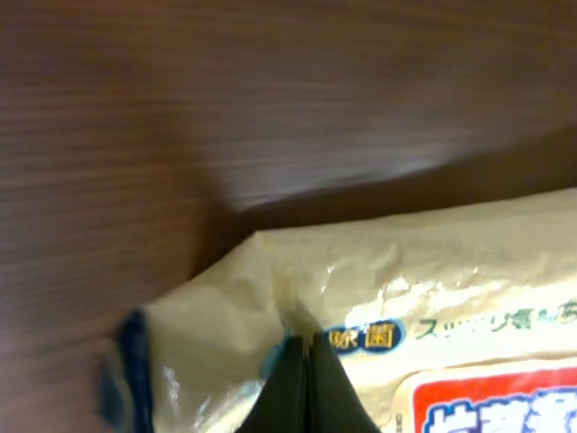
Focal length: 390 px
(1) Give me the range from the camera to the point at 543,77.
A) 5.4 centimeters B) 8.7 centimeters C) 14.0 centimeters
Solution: B)
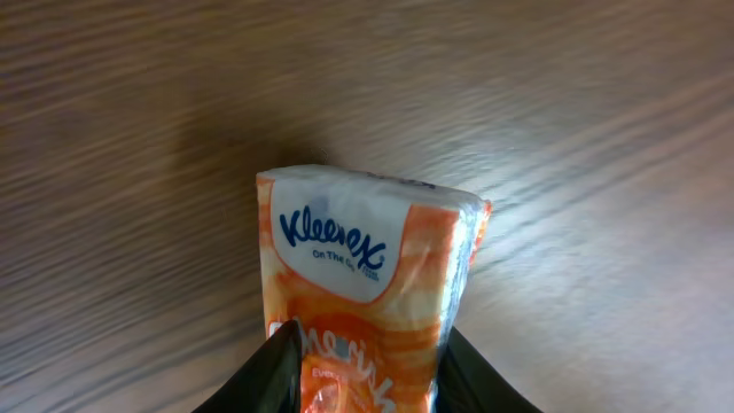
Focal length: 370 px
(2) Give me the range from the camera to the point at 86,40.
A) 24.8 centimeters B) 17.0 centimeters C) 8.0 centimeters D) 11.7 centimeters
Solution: C)
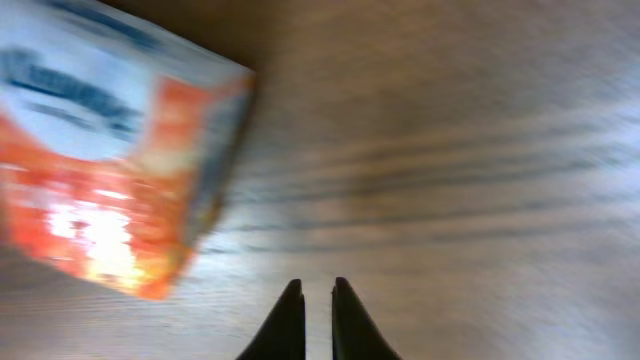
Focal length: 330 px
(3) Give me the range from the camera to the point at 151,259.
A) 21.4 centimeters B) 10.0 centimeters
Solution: B)
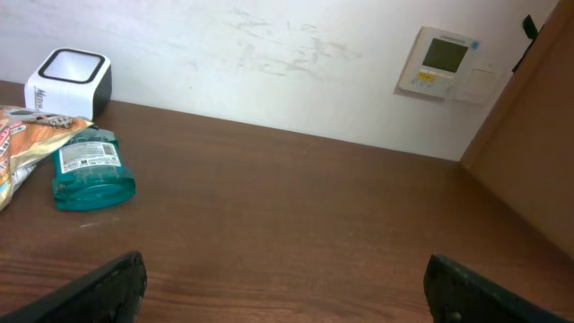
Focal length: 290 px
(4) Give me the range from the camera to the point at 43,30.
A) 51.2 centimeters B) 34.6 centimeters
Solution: A)
